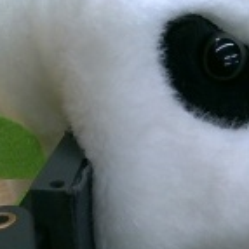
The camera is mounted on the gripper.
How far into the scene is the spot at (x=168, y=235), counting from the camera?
7.5 cm
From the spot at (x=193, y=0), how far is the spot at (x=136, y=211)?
4.3 cm
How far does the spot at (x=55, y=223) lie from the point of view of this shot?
7.2 cm
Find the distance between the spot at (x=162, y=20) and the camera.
7.4 cm
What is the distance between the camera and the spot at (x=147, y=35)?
7.4 cm
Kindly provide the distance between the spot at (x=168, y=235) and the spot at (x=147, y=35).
4.0 cm
